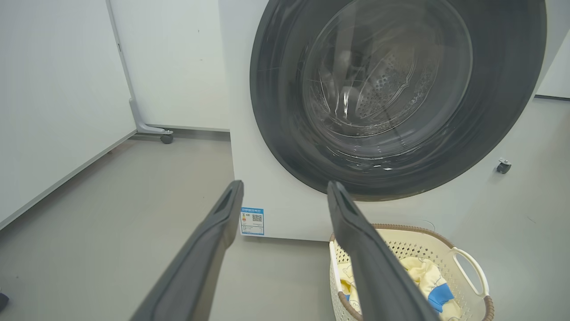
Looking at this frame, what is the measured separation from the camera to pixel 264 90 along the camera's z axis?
38.9 cm

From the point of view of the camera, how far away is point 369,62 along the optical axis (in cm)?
44.1

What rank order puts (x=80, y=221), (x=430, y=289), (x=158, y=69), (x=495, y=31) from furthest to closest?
(x=158, y=69) → (x=80, y=221) → (x=430, y=289) → (x=495, y=31)

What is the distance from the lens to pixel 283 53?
14.42 inches

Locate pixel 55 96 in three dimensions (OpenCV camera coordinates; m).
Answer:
(-0.764, -0.194, 0.708)

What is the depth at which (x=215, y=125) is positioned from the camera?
1188mm

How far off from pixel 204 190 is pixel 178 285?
834mm

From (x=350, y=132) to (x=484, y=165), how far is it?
30.0 cm

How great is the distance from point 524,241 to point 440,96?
26.77 inches

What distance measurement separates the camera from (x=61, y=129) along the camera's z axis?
737 millimetres

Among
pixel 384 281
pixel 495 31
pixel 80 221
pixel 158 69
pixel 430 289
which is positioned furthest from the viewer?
pixel 158 69

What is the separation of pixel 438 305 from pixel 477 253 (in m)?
0.34

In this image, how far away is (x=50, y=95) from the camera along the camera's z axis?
0.69 m

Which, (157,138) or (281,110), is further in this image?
(157,138)

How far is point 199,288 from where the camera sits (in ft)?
0.20

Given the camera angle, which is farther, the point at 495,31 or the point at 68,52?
the point at 68,52

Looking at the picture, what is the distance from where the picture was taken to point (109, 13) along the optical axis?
2.996 feet

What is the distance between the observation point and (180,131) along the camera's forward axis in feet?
4.06

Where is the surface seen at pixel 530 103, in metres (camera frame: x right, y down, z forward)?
(0.471, -0.098, 0.397)

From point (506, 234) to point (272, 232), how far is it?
0.79 m

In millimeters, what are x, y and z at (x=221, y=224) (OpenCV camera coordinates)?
(-24, 27, 85)

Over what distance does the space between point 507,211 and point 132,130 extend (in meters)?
1.69

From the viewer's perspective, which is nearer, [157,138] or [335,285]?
[335,285]
